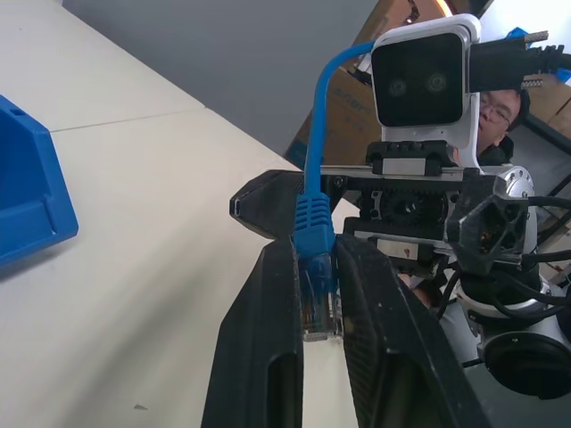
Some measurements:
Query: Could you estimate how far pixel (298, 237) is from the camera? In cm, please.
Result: 9.6
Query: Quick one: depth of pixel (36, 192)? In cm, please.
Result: 20.2
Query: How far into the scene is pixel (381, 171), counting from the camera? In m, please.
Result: 0.163
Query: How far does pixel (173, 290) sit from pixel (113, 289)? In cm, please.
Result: 4.1
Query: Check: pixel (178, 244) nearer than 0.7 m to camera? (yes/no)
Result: Yes.
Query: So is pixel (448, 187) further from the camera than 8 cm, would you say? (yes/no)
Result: Yes.
